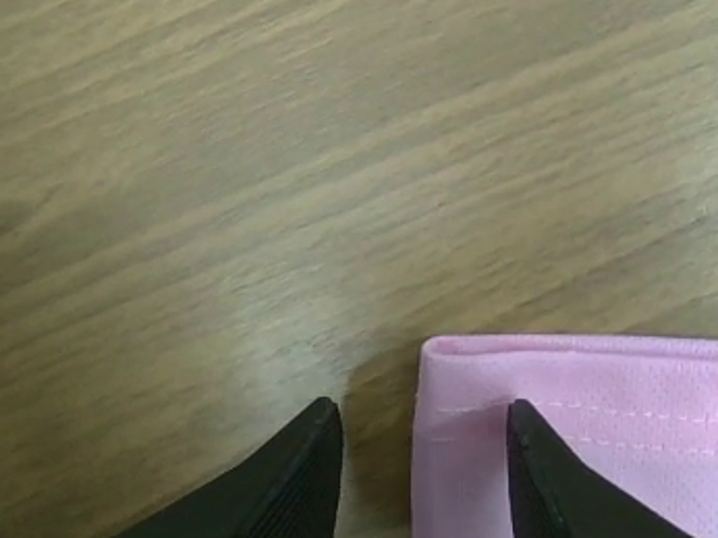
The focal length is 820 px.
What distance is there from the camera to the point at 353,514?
0.523 ft

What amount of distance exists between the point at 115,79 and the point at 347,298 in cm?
6.0

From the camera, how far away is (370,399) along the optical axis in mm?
157

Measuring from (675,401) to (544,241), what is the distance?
0.04 meters

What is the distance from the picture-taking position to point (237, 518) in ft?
0.30

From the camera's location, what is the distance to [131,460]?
16.7 centimetres

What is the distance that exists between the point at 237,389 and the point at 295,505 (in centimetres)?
5.7

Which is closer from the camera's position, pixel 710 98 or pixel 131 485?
pixel 710 98

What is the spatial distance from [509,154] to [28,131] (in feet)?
0.30

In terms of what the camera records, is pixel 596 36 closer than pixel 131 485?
Yes

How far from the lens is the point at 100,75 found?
162mm

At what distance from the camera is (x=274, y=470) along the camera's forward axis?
0.11 metres

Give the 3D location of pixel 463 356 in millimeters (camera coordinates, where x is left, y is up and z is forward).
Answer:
(-20, -17, 152)

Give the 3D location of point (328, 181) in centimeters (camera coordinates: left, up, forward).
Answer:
(0.5, 1.6, 15.6)

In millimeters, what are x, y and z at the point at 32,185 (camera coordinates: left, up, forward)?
(63, 16, 166)

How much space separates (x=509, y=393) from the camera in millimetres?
151

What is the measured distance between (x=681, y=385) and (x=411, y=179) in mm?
64

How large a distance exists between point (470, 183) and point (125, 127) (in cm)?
6.7

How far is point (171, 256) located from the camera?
0.16 metres

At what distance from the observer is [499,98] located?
0.15 metres
